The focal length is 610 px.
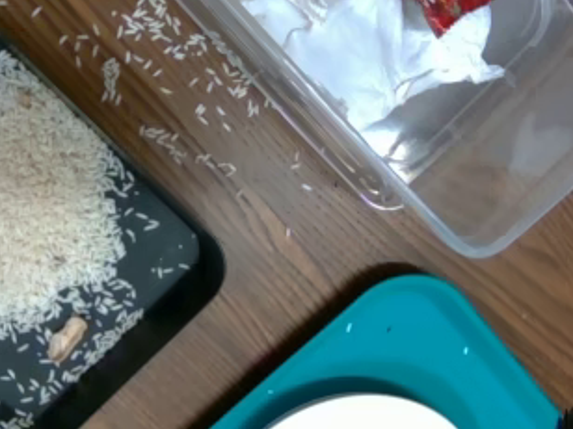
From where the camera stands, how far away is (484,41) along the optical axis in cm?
34.2

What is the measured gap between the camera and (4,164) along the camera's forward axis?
0.310 metres

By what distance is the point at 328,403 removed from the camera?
370 millimetres

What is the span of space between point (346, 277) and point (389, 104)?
4.24 inches

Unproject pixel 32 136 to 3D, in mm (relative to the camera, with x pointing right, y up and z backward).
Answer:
(-133, 41, -312)

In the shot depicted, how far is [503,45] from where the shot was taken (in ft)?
1.178

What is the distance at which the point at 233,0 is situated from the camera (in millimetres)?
301

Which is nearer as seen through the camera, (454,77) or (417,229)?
(454,77)

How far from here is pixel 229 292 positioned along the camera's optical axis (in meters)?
0.357

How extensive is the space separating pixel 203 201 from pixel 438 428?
8.30 inches

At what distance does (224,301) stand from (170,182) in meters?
0.078

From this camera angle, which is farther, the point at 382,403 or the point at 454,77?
the point at 382,403

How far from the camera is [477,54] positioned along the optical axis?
0.343 m

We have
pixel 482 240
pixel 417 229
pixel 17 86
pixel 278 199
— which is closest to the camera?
pixel 482 240

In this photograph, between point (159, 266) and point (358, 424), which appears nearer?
point (159, 266)

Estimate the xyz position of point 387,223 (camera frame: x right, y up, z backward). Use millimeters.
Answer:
(62, -6, -372)

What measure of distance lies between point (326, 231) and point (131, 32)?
15.7 cm

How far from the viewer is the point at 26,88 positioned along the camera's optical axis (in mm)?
307

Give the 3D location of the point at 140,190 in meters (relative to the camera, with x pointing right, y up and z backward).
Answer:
(-0.080, 0.013, -0.331)

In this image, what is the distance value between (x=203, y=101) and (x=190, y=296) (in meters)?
0.111

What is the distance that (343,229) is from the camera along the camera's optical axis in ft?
1.199

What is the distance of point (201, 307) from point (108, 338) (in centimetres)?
5.7

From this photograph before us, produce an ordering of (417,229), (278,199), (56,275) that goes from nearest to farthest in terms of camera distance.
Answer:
1. (56,275)
2. (278,199)
3. (417,229)
